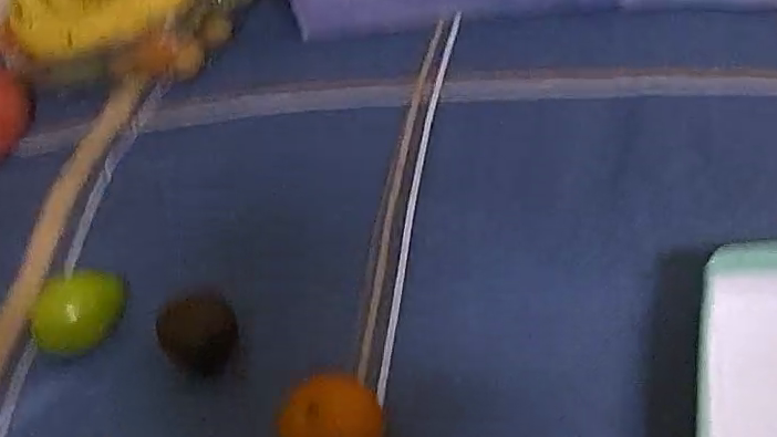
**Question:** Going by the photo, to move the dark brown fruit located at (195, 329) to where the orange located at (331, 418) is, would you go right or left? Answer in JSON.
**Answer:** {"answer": "right"}

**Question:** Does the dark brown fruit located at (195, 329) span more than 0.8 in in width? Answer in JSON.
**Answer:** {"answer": true}

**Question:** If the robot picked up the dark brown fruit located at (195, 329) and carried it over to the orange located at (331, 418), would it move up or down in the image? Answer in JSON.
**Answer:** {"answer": "down"}

